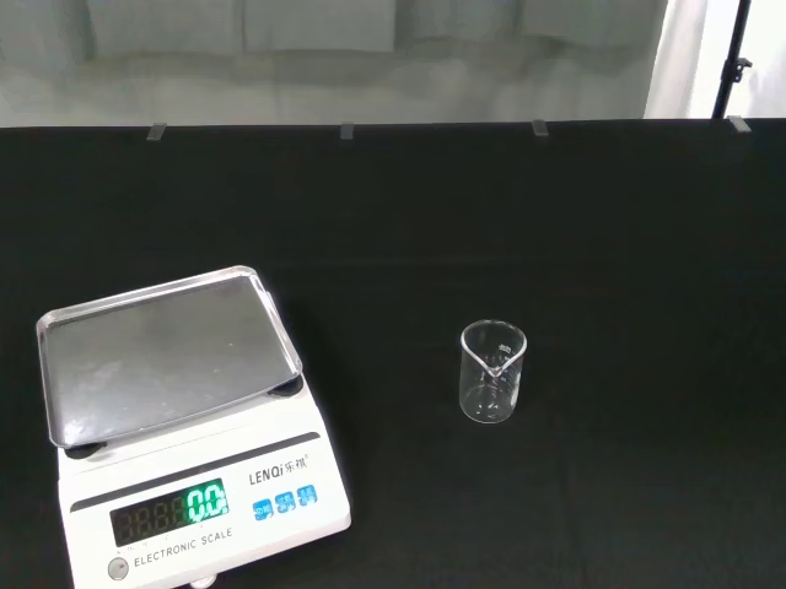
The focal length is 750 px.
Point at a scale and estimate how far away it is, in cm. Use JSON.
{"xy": [189, 435], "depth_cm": 55.3}
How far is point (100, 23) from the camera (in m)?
1.08
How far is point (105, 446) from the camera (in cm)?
54.2
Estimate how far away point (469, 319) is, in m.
0.74
